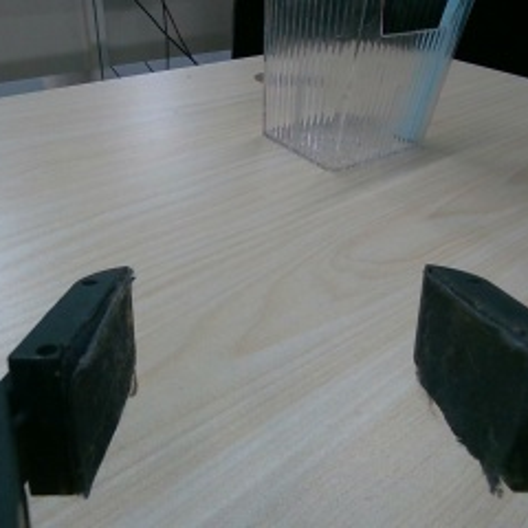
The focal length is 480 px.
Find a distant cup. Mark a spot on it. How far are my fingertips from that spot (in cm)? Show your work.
Where the fingertips would meet: at (280, 295), depth ≈ 11.4 cm
Distant cup: at (346, 91), depth ≈ 28.5 cm
Forward = object depth - fingertip depth = 28.5 - 11.4 = 17.1 cm
Right of the fingertips ≈ 5.4 cm
Down from the fingertips ≈ -11.1 cm
Straight-line distance = √(forward² + right² + down²) = √(17.1² + 5.4² + (-11.1)²) = 21.1 cm
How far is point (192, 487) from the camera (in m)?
0.145
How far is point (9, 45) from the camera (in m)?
1.411
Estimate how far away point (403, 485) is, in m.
0.149
